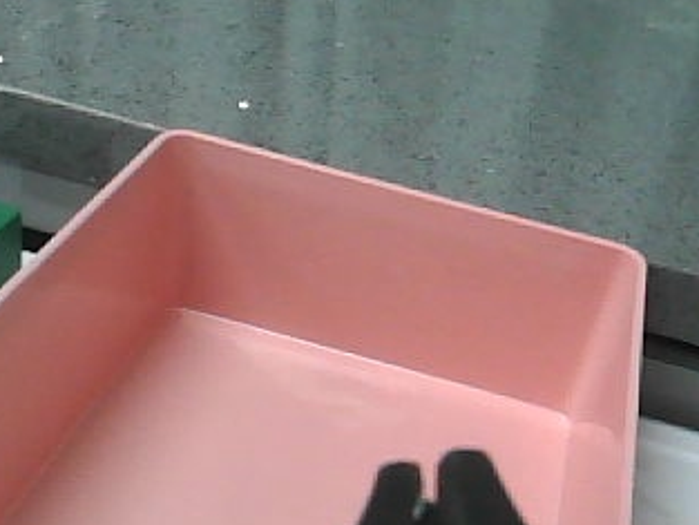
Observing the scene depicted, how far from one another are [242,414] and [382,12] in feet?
1.12

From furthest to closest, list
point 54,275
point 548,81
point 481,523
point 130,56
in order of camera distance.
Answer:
point 548,81 → point 130,56 → point 54,275 → point 481,523

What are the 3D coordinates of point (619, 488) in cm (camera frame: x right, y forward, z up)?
(9.6, 38.6, -8.0)

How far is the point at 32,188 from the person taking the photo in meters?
0.59

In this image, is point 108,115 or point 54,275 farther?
point 108,115

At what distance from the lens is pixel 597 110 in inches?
26.29

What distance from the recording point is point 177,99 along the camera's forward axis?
587mm

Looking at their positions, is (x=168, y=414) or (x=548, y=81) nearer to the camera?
(x=168, y=414)

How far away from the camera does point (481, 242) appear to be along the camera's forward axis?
52.0 centimetres

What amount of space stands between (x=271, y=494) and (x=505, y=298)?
0.480 ft

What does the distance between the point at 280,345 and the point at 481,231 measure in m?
0.12

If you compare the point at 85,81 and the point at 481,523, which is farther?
the point at 85,81

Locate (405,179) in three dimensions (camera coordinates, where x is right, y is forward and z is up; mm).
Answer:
(28, 553, 42)

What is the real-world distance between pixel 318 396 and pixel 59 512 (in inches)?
5.34

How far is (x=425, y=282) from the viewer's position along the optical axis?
53.8 cm

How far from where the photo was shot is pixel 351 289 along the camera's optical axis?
0.55m

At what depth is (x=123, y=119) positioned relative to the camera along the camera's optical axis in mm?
557

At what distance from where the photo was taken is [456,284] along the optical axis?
53.4 centimetres

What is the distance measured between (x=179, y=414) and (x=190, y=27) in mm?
262

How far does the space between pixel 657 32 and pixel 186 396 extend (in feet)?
1.59

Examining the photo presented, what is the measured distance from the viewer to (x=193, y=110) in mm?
577

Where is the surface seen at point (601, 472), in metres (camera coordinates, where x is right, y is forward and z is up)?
(0.100, 0.431, -0.083)

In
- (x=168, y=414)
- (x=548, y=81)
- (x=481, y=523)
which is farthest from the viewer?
(x=548, y=81)
